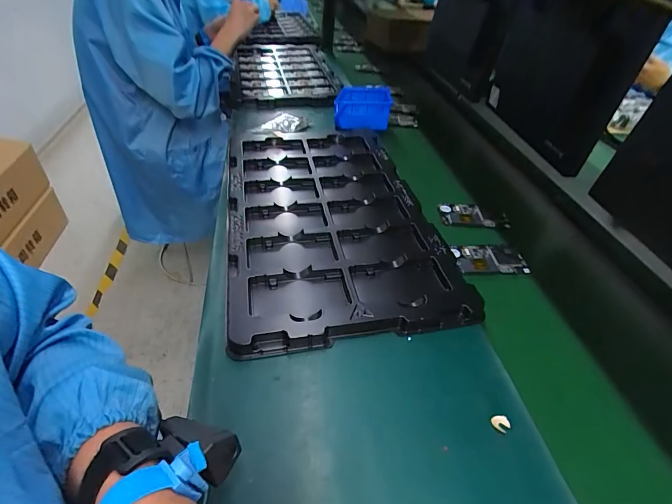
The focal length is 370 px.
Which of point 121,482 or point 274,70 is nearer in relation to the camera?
point 121,482

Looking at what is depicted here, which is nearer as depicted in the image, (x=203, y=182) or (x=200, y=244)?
(x=203, y=182)

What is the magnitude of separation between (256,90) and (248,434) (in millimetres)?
897

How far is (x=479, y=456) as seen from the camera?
36.2 centimetres

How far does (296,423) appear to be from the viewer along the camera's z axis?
380 millimetres

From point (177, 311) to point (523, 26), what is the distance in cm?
138.5

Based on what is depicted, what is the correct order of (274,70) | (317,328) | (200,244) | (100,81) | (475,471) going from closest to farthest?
(475,471), (317,328), (100,81), (274,70), (200,244)

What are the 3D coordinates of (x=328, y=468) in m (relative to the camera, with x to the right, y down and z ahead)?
(-0.007, 0.207, 0.351)

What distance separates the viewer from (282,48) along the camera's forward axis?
4.145 ft

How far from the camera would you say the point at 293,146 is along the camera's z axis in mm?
818

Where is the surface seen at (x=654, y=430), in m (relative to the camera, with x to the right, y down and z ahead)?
(0.490, 0.274, 0.564)

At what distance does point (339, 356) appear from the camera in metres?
0.447

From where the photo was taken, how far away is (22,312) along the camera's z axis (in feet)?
0.946

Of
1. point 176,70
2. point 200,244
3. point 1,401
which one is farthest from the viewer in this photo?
point 200,244

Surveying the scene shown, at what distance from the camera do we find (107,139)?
1070 millimetres

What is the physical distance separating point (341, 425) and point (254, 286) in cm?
22.0

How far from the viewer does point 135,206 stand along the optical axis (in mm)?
1199

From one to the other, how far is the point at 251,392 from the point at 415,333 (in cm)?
21.1

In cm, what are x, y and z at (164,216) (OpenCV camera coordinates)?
(-56.9, -11.6, 121.7)

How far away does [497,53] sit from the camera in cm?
97.1

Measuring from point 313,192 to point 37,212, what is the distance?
4.456 feet

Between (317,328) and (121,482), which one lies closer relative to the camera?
(121,482)

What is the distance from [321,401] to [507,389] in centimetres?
20.9
